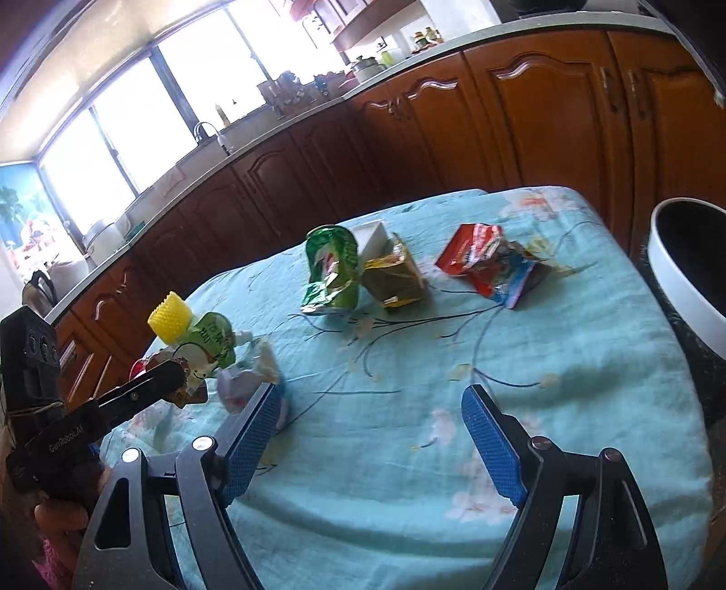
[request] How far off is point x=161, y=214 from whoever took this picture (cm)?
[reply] Point x=161, y=214 sits about 100.7 centimetres away.
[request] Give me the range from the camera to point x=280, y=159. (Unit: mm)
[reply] Somewhere near 1152 millimetres.
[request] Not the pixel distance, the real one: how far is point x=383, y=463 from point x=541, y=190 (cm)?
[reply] About 33.5 centimetres, straight-line.
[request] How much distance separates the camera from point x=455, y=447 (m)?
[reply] It's roughly 0.135 metres from the lens.
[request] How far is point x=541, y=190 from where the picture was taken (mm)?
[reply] Roughly 271 millimetres from the viewpoint.
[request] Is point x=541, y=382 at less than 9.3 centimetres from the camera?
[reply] No
